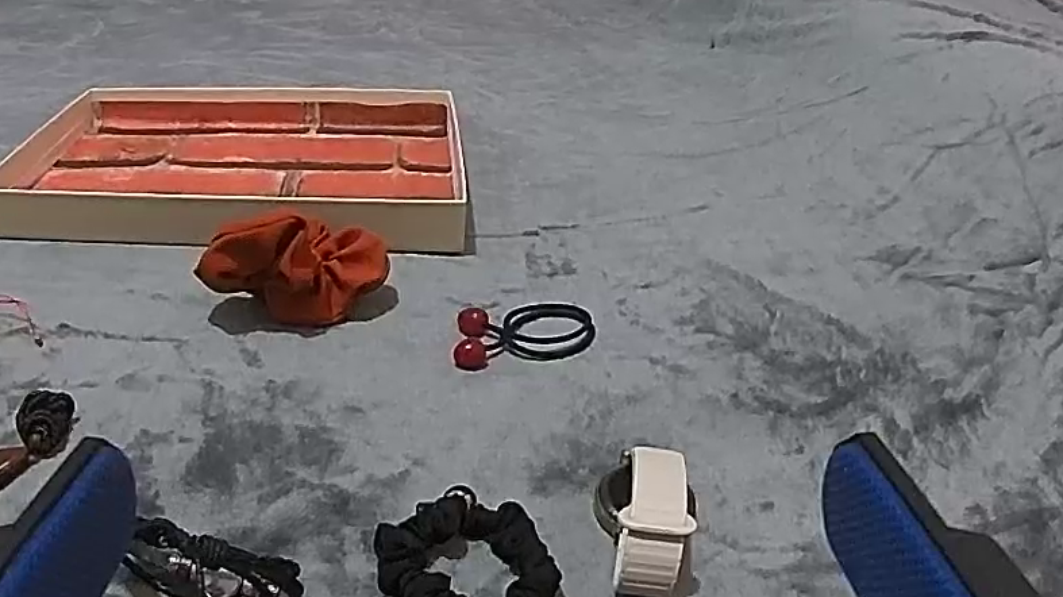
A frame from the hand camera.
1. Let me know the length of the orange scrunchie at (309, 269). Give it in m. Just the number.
0.089
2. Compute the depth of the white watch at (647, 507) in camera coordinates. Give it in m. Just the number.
0.287
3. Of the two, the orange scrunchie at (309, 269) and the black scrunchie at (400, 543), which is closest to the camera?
black scrunchie
